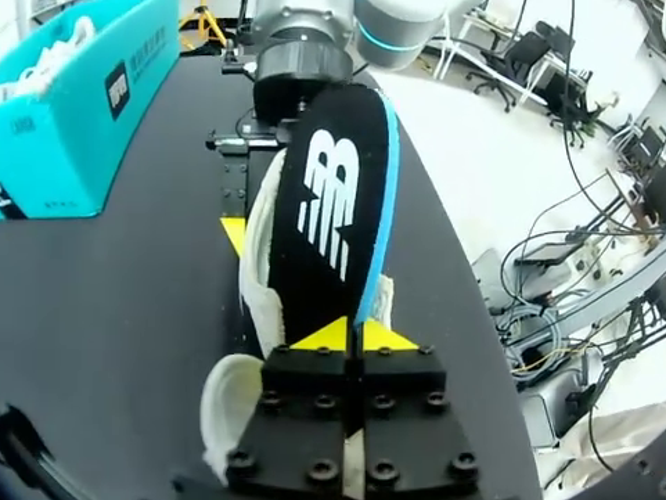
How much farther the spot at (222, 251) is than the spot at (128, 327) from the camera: 5.8 cm.
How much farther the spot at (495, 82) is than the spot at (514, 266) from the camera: 152.0 cm.
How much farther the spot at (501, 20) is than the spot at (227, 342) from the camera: 195.0 cm.
